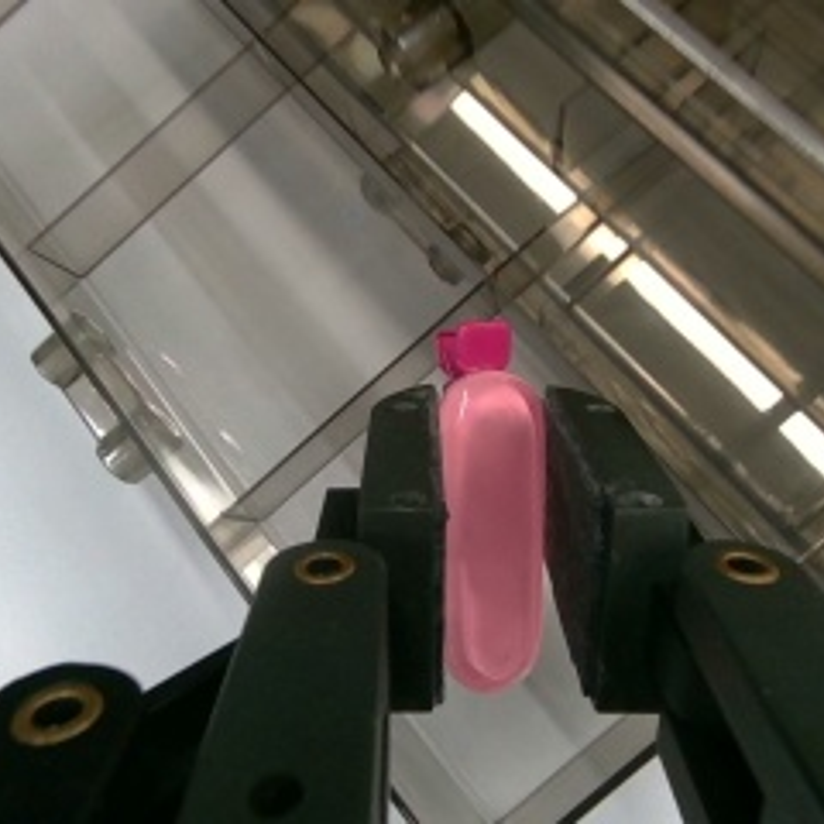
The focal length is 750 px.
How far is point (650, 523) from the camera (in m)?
0.074
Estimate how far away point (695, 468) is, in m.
0.171
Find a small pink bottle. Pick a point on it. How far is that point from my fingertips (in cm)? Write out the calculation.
Where the fingertips would meet: at (490, 455), depth ~ 11.2 cm
Small pink bottle: at (489, 413), depth ~ 9.4 cm
Forward = object depth - fingertip depth = 9.4 - 11.2 = -1.8 cm
Right of the fingertips ~ -0.2 cm
Down from the fingertips ~ -0.6 cm
Total distance = sqrt(forward**2 + right**2 + down**2) = sqrt((-1.8)**2 + (-0.2)**2 + (-0.6)**2) = 1.9 cm
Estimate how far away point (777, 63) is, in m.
0.200
